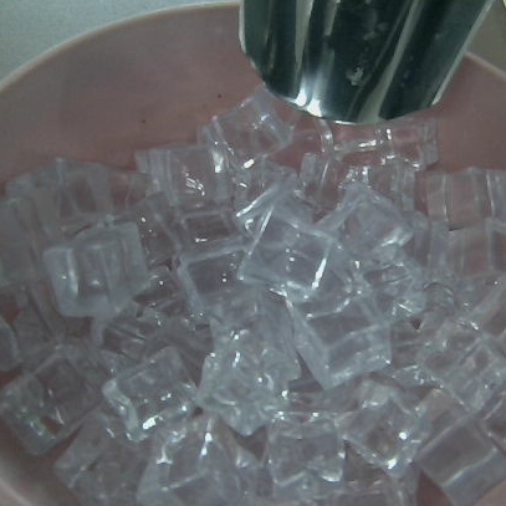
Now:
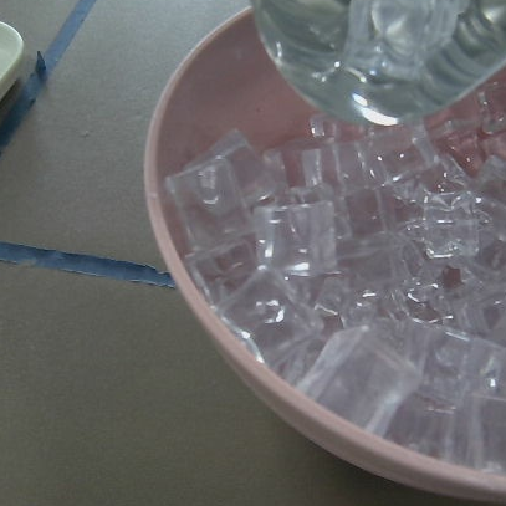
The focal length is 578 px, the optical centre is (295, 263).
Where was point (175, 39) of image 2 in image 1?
hidden
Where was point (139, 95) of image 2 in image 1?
hidden
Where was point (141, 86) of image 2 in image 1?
hidden
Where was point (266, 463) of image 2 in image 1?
out of view
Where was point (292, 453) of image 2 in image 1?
out of view
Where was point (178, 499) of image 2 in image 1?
out of view
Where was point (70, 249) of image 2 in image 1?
out of view
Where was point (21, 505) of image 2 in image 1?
out of view
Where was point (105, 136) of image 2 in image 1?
out of view
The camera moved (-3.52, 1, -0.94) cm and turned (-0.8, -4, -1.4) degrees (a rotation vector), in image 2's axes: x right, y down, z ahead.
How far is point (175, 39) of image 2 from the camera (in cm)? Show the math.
Match in image 1: hidden, so can't triangulate
Depth ≈ 35.8 cm
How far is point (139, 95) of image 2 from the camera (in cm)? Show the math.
Match in image 1: hidden, so can't triangulate
Depth ≈ 32.6 cm
